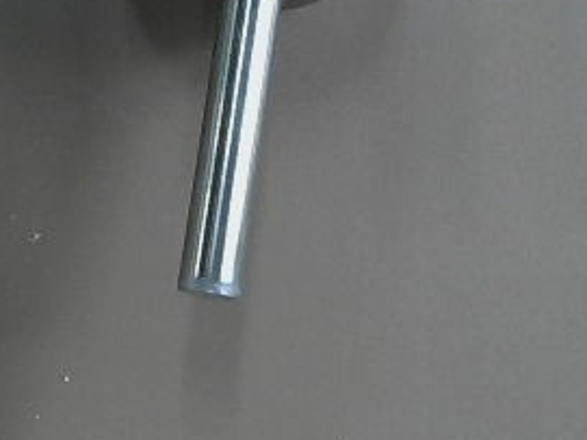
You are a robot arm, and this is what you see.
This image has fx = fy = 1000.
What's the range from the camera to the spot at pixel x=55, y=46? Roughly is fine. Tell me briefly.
Roughly 0.34 m from the viewpoint.
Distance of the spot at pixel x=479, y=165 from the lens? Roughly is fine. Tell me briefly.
0.36 m, roughly.
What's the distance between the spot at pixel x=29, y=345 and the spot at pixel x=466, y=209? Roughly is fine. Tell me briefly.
About 0.16 m.
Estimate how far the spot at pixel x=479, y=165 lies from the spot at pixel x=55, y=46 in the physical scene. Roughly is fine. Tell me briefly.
approx 0.15 m
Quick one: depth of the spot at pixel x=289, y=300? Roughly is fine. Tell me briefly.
About 0.35 m from the camera.
